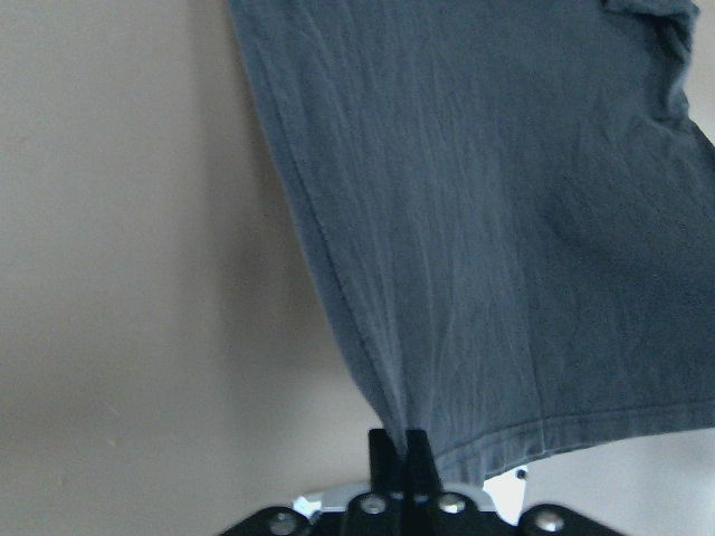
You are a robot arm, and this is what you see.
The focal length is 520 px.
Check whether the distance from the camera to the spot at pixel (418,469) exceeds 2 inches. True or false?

true

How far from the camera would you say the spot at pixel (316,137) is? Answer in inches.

The camera is separated from the spot at pixel (316,137) by 9 inches.

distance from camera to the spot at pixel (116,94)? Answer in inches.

As far as I can tell, the spot at pixel (116,94) is 8 inches from the camera.

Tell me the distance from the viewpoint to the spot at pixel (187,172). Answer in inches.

Looking through the camera, the spot at pixel (187,172) is about 8 inches away.

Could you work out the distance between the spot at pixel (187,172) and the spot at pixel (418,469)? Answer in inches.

The 3D distance between the spot at pixel (187,172) and the spot at pixel (418,469) comes to 6 inches.

